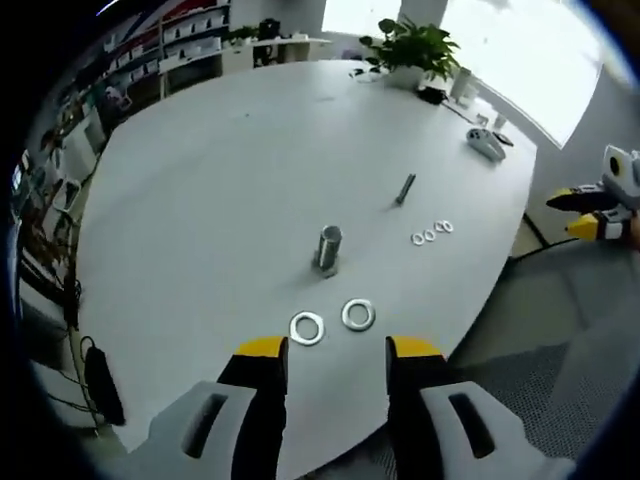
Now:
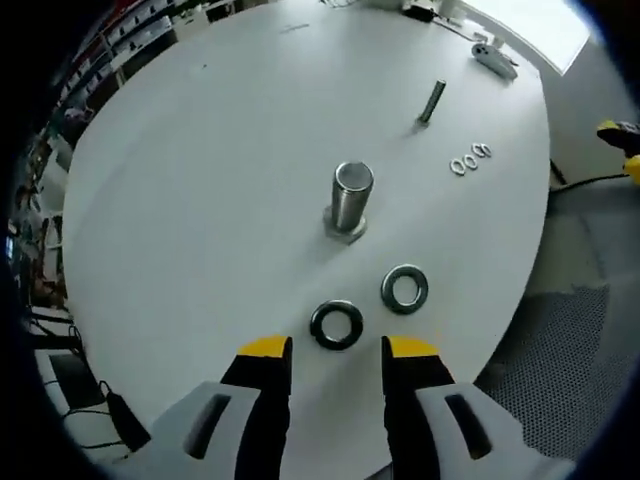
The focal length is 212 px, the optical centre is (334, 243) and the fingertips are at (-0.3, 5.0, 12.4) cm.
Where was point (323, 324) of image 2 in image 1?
[297, 327]
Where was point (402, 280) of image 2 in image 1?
[356, 308]
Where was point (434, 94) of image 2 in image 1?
[407, 183]
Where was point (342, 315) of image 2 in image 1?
[311, 323]
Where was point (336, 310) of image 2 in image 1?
[307, 319]
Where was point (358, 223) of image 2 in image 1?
[332, 265]
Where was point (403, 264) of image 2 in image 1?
[360, 298]
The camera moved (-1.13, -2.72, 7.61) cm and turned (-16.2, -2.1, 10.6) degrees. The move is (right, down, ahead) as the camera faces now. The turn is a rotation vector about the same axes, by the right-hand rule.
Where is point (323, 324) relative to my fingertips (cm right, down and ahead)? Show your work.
Match in image 1: (297, 327)
Lens distortion: small
With the camera's turn undone = (297, 327) rotated by (16.2, 2.1, -10.6) degrees = (317, 267)
Shift in y = 267 - 324 = -57 px
Pixels from centre = 267 - 243 = 24 px
Depth = (focal length * move down - pixels from centre * move ahead) / shift = (212 * (-2.72) - 24 * 7.61) / (-57) = (-576.64 - 182.64) / (-57) = -759.28 / (-57) = 13.3 cm
Right of the camera ~ -0.7 cm
Down from the camera ~ 5.4 cm
From the fingertips = (right, down, depth) - fingertips = (-0.7, 5.4, 13.3) - (-0.3, 5.0, 12.4) = (-0.4, 0.4, 0.9) cm
Between the fingers? maybe
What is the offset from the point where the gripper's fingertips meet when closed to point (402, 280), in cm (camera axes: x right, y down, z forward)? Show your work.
Match in image 1: (356, 308)
Lens distortion: small
With the camera's turn undone = (356, 308) rotated by (16.2, 2.1, -10.6) degrees = (369, 241)
Shift in y = 241 - 280 = -39 px
Pixels from centre = 241 - 243 = -2 px
Depth = (focal length * move down - pixels from centre * move ahead) / shift = (212 * (-2.72) - (-2) * 7.61) / (-39) = (-576.64 - (-15.22)) / (-39) = -561.42 / (-39) = 14.4 cm
Right of the camera ~ 4.8 cm
Down from the camera ~ 2.6 cm
From the fingertips = (right, down, depth) - fingertips = (4.8, 2.6, 14.4) - (-0.3, 5.0, 12.4) = (5.1, -2.4, 2.0) cm
Between the fingers? no
